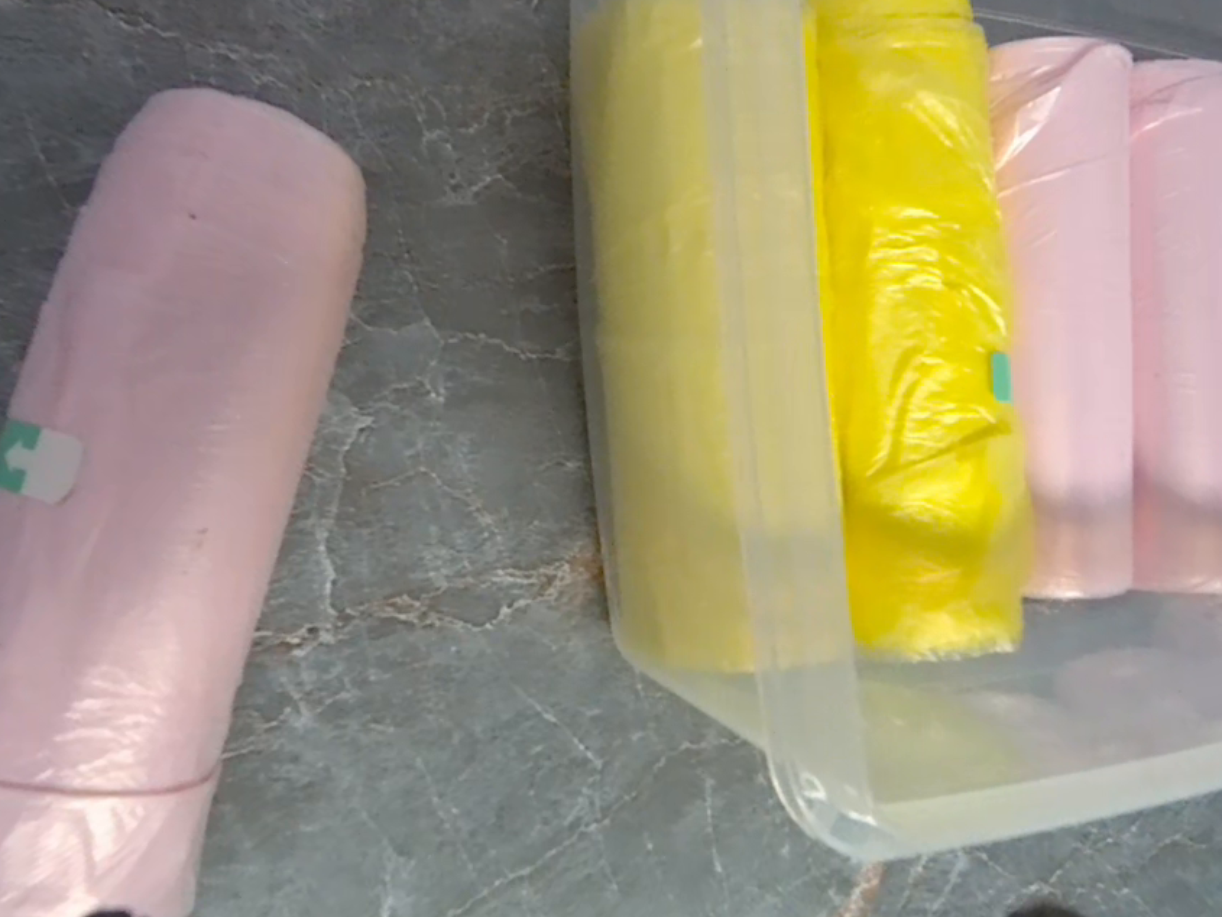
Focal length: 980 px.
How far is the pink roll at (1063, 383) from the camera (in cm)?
22.1
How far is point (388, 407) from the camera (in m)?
0.214
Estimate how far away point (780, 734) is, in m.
0.143
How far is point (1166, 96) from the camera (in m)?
0.247
